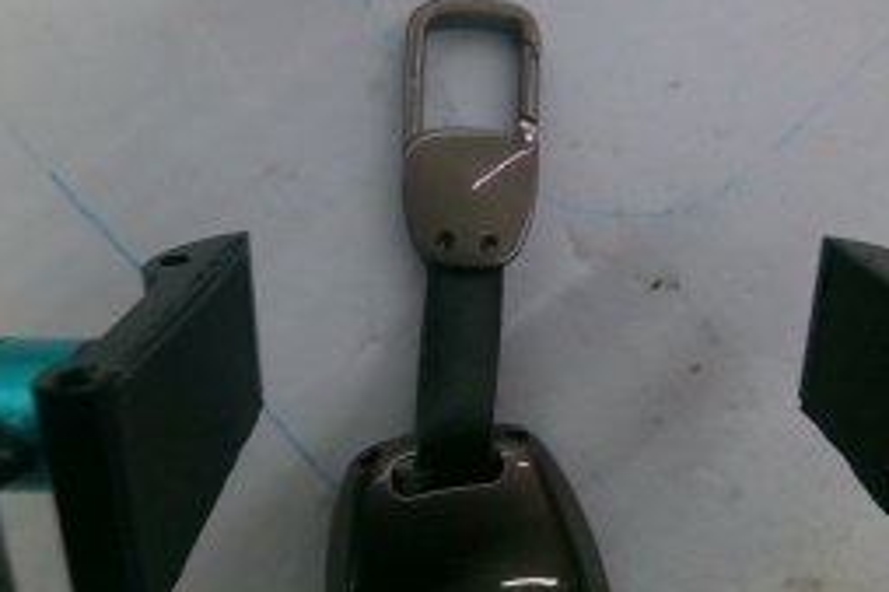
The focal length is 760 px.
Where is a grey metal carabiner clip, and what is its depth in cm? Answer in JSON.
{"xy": [467, 166], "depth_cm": 11.4}
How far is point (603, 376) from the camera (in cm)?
11.9
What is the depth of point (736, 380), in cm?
12.0
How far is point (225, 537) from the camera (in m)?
0.11
